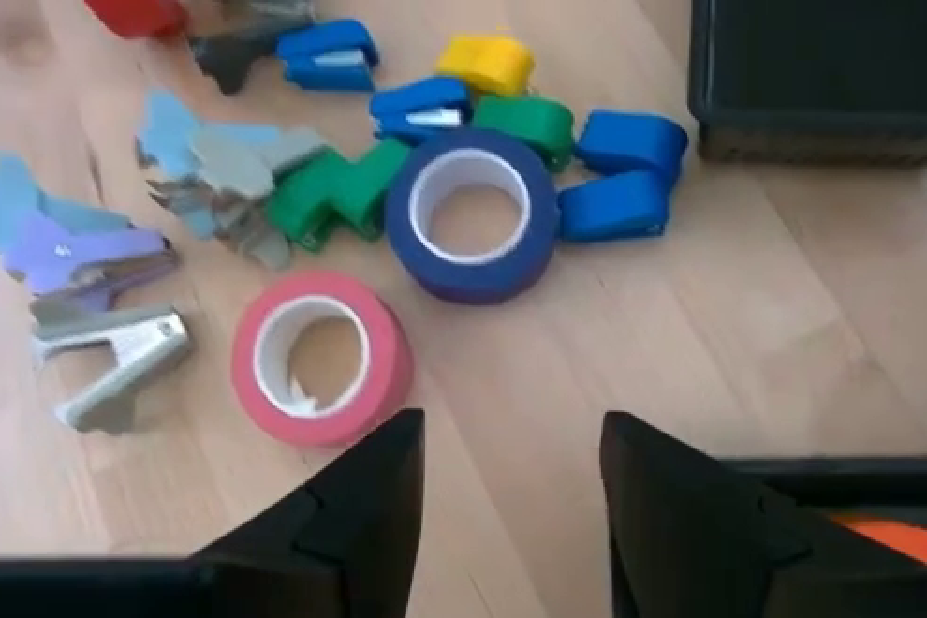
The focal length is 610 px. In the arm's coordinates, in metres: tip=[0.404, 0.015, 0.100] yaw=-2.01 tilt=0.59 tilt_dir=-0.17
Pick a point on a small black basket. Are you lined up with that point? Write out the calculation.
Small black basket: pixel (901, 83)
Spot straight below the gripper: (547, 452)
Offset right in the image ≈ 0.133 m
Offset up in the image ≈ 0.133 m
Image right, in the arm's axes = (cos(yaw), sin(yaw)) = (cos(-2.01), sin(-2.01)) = (-0.425, -0.905)
Image up, in the arm's axes = (-sin(yaw), cos(yaw)) = (0.905, -0.425)
Move = offset right * image right + offset up * image up = 0.133 * (-0.425, -0.905) + 0.133 * (0.905, -0.425) = (0.064, -0.177) m
New position = tip + move = (0.404, 0.015) + (0.064, -0.177) = (0.468, -0.162) m
Length of the move = sqrt(0.064^2 + (-0.177)^2) = 0.188 m
Lined up (within 0.02 m)? 0.188 >= 0.02, so no
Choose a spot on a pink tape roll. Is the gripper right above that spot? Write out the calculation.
Pink tape roll: pixel (313, 296)
Spot straight below the gripper: (547, 452)
Offset right in the image ≈ -0.079 m
Offset up in the image ≈ 0.053 m
Image right, in the arm's axes = (cos(yaw), sin(yaw)) = (cos(-2.01), sin(-2.01)) = (-0.425, -0.905)
Image up, in the arm's axes = (-sin(yaw), cos(yaw)) = (0.905, -0.425)
Move = offset right * image right + offset up * image up = -0.079 * (-0.425, -0.905) + 0.053 * (0.905, -0.425) = (0.082, 0.049) m
New position = tip + move = (0.404, 0.015) + (0.082, 0.049) = (0.486, 0.064) m
Length of the move = sqrt(0.082^2 + 0.049^2) = 0.096 m
Lined up (within 0.02 m)? 0.096 >= 0.02, so no
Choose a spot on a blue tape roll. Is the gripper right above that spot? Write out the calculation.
Blue tape roll: pixel (463, 158)
Spot straight below the gripper: (547, 452)
Offset right in the image ≈ -0.027 m
Offset up in the image ≈ 0.104 m
Image right, in the arm's axes = (cos(yaw), sin(yaw)) = (cos(-2.01), sin(-2.01)) = (-0.425, -0.905)
Image up, in the arm's axes = (-sin(yaw), cos(yaw)) = (0.905, -0.425)
Move = offset right * image right + offset up * image up = -0.027 * (-0.425, -0.905) + 0.104 * (0.905, -0.425) = (0.106, -0.020) m
New position = tip + move = (0.404, 0.015) + (0.106, -0.020) = (0.510, -0.005) m
Length of the move = sqrt(0.106^2 + (-0.020)^2) = 0.108 m
Lined up (within 0.02 m)? 0.108 >= 0.02, so no
